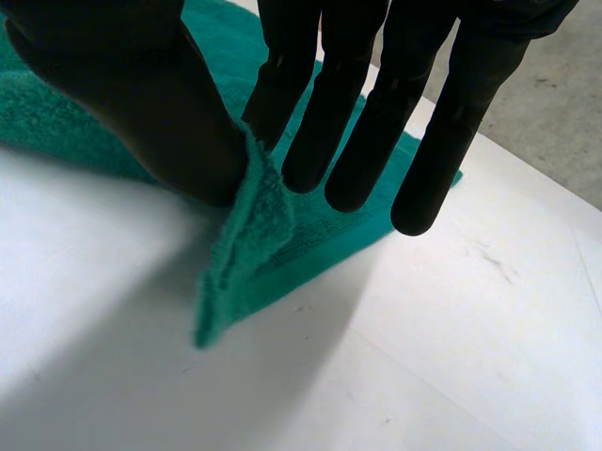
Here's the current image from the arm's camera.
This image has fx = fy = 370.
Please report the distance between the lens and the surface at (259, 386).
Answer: about 158 millimetres
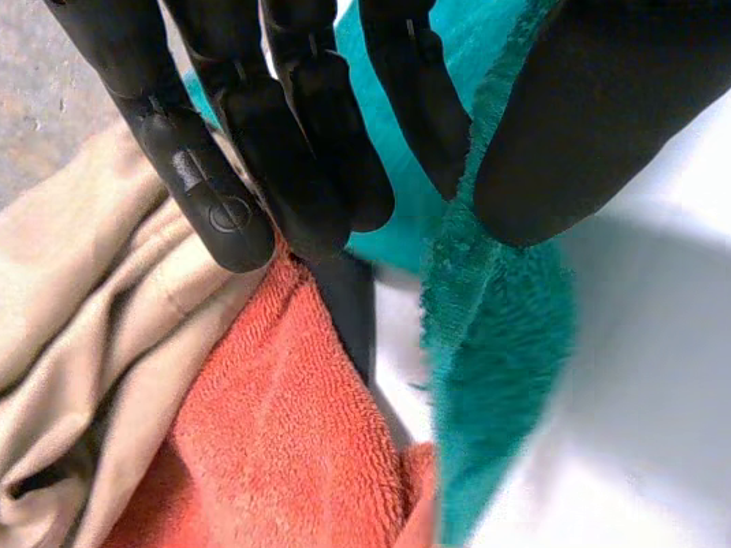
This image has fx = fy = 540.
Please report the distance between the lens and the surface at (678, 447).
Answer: about 150 millimetres
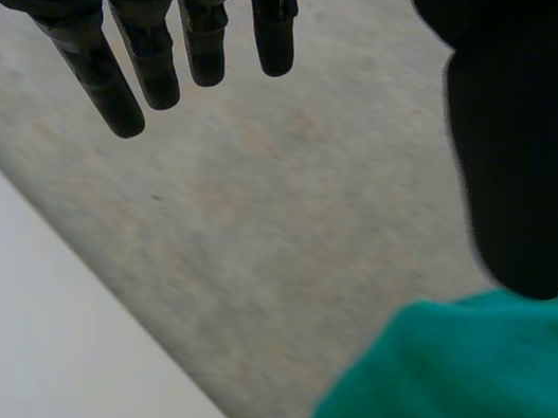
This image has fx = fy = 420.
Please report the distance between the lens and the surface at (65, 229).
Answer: about 506 millimetres
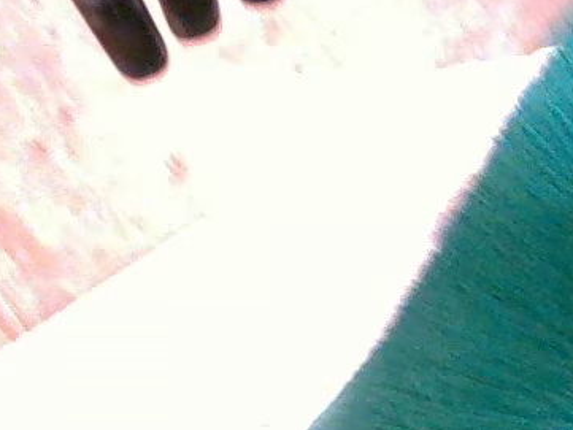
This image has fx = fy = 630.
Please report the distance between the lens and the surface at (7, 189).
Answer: about 602 millimetres
